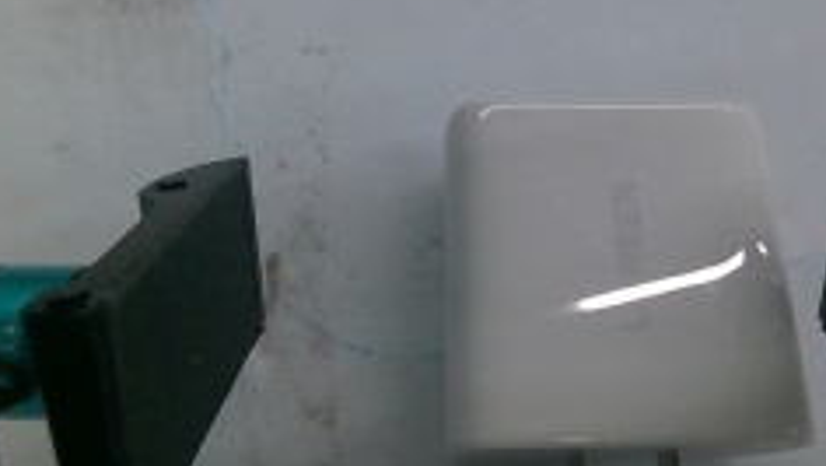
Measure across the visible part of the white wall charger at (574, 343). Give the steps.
Physical span ≈ 4.5 cm
Opposite edges: (446, 343), (796, 343)
Apparent span = 796 − 446 = 350 px
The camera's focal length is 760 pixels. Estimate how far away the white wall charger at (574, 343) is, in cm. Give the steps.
Distance = focal length × physical span / apparent span = 760 × 4.5 / 350 = 9.8 cm
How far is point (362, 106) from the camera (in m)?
0.139
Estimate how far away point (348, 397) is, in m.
0.119
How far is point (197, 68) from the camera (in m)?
0.140
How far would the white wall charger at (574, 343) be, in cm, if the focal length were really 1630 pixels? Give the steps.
Distance = focal length × physical span / apparent span = 1630 × 4.5 / 350 = 21.0 cm
